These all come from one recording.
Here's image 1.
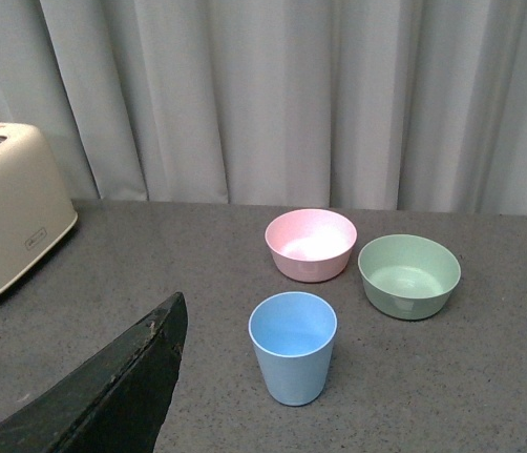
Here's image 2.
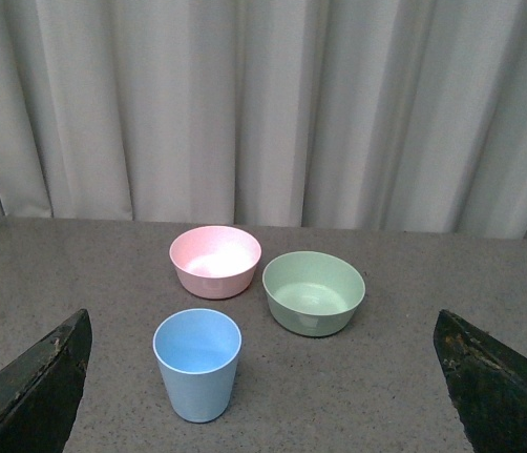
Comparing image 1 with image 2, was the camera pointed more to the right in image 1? no
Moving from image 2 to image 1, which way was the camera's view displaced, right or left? left
